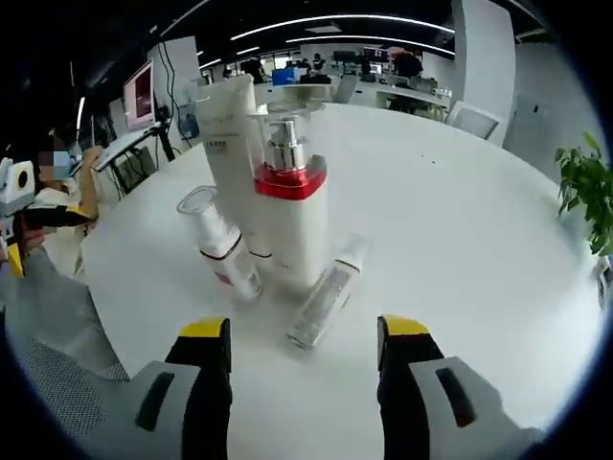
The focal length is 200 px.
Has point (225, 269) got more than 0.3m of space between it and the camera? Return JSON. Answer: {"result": false}
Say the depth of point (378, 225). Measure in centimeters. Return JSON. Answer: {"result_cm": 25.4}
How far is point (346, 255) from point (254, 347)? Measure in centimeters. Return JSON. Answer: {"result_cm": 12.3}
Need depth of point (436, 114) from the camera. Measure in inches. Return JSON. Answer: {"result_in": 86.9}
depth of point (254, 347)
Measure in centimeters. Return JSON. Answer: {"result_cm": 15.8}
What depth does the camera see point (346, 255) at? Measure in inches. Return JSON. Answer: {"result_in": 7.5}
